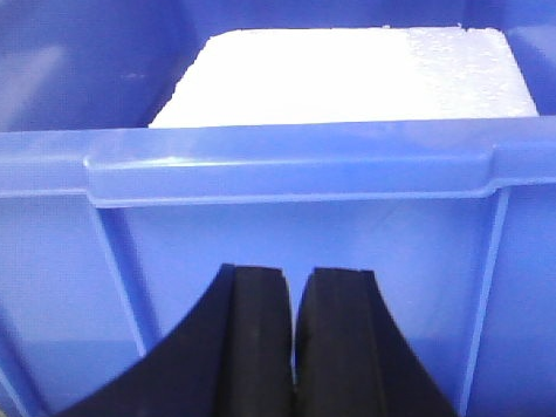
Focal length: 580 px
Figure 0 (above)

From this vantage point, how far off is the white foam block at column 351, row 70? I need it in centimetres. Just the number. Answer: 42.4
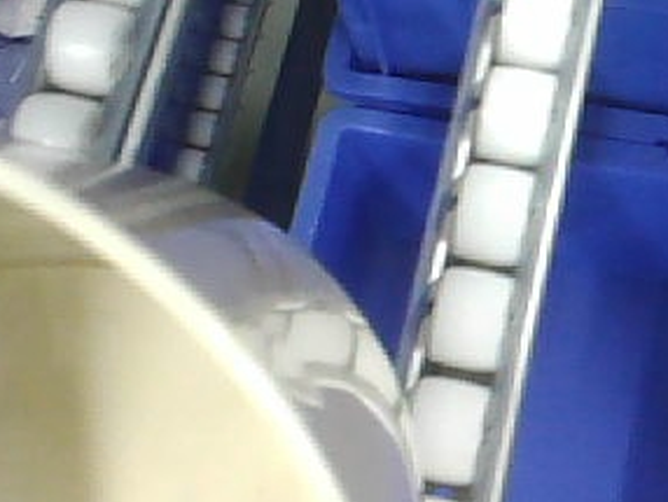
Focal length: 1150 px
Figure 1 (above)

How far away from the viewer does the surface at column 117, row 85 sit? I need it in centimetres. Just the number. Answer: 39.8
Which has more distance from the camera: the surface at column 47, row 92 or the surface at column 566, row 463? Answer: surface at column 566, row 463
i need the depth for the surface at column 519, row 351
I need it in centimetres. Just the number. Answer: 34.0
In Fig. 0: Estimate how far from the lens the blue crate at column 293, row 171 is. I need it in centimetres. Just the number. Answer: 15.2
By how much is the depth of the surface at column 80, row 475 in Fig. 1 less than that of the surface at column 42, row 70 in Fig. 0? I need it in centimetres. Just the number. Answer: 15.8
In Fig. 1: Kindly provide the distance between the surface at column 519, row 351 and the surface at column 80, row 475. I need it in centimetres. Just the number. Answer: 18.7
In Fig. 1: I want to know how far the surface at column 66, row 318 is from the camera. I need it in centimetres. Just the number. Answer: 17.2
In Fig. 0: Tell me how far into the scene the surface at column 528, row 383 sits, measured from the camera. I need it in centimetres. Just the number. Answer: 25.3
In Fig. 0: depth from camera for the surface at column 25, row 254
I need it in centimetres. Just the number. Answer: 21.7
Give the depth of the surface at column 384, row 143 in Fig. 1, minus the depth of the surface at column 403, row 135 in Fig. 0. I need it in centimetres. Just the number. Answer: 63.0
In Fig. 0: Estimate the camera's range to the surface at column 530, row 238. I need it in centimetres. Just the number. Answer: 19.9
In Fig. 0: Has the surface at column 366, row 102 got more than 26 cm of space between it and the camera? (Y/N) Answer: Y
